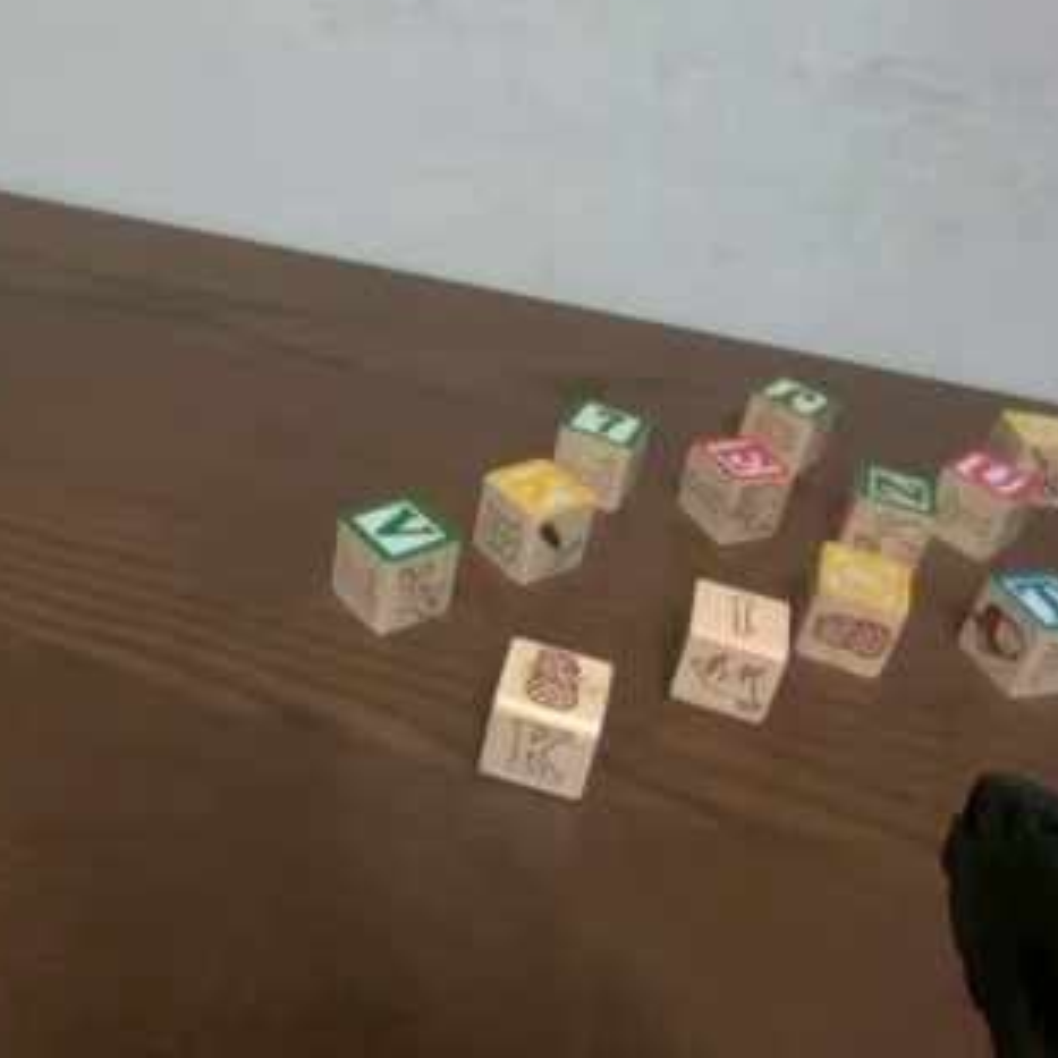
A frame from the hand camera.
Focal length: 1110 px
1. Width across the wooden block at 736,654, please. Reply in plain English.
Maybe 0.029 m.
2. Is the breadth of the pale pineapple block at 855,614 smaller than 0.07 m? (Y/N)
Y
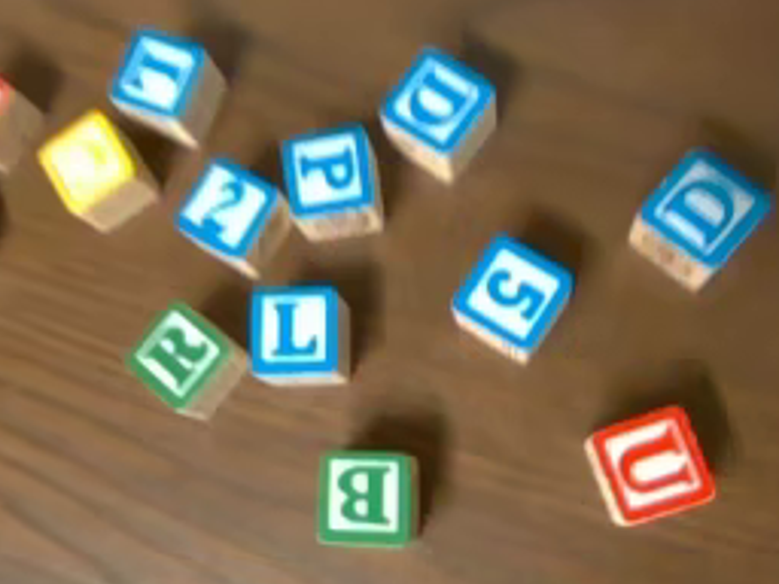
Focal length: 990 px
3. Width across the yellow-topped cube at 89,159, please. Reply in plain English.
Maybe 0.032 m.
